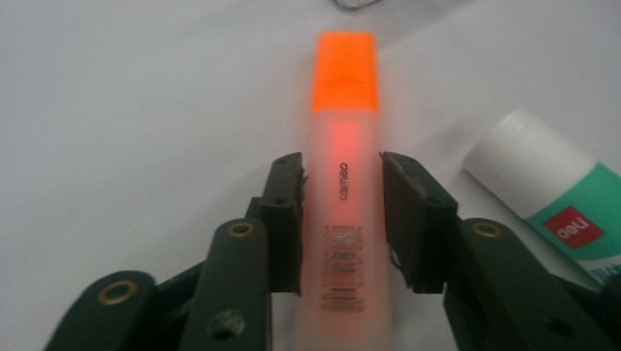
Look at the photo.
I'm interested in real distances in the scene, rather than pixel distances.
The Euclidean distance from the point at [465, 79] to the point at [470, 196] measures 5.5 cm.
In terms of distance to the camera, between the point at [123, 47] and the point at [470, 196] the larger belongs to the point at [123, 47].
Going straight from the point at [585, 163] to the point at [123, 47] covers 18.6 cm.
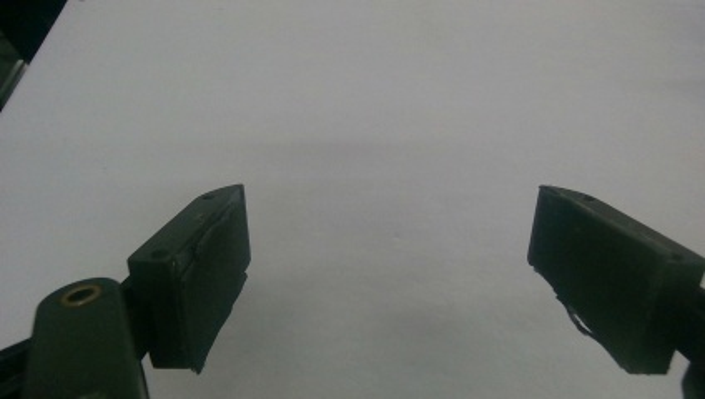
The Euclidean distance from the point at [110, 50] to the point at [343, 241] measures 15.4 cm.
In terms of distance to the camera, between the point at [381, 112] and the point at [640, 102] the larger belongs to the point at [640, 102].
Going straight from the point at [640, 102] to the point at [542, 120] covers 6.9 cm.
